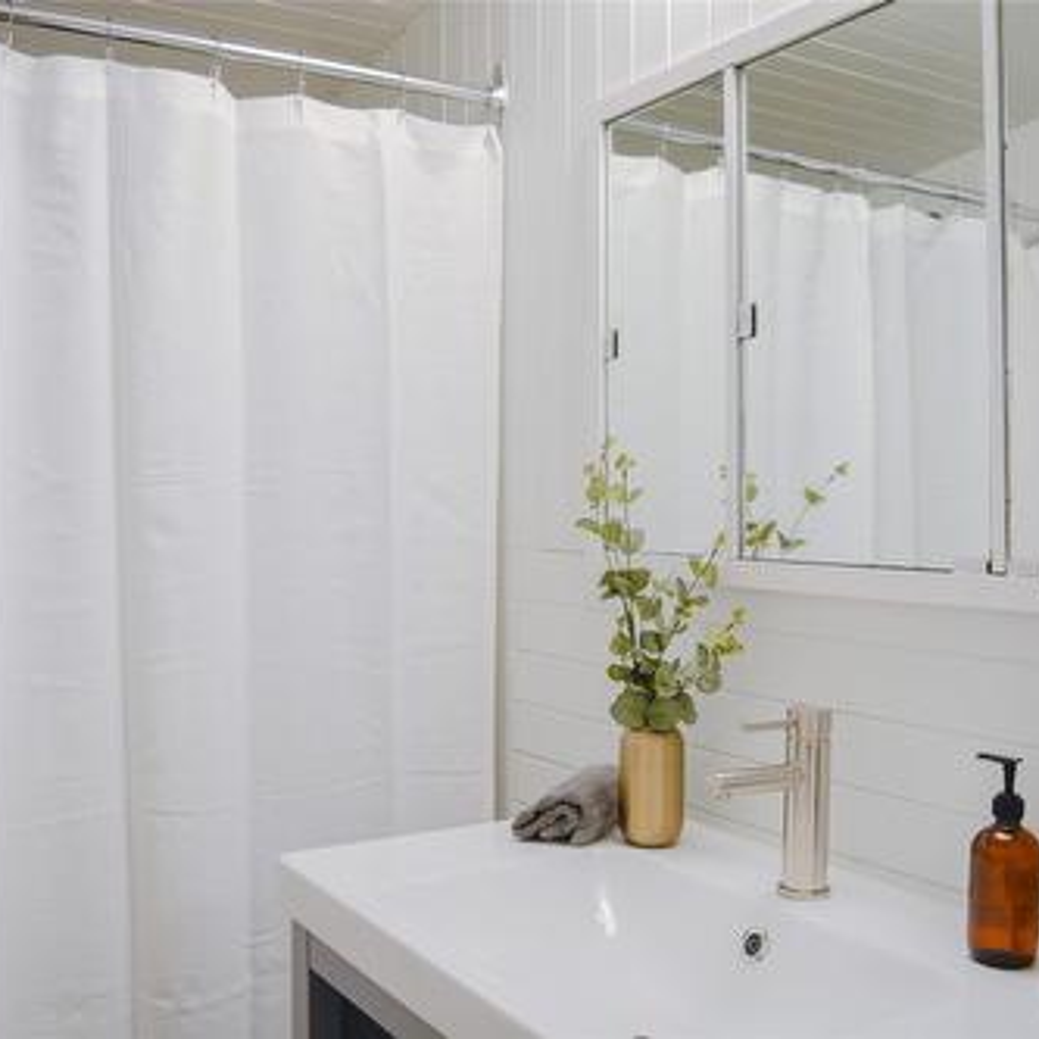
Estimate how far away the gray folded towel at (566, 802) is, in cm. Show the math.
Endpoints: (511, 819), (619, 819)
Physical span: about 13.8 cm
Apparent span = 619 - 511 = 108 px
Focal length: about 1200 px
Depth = focal length * physical span / apparent span = 1200 * 13.8 / 108 = 153.3 cm
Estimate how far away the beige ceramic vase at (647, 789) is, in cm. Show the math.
Endpoints: (652, 731), (650, 849)
Physical span: about 14.6 cm
Apparent span = sqrt((652 - 650)^2 + (849 - 731)^2) = 118 px
Depth = focal length * physical span / apparent span = 1200 * 14.6 / 118 = 148.5 cm
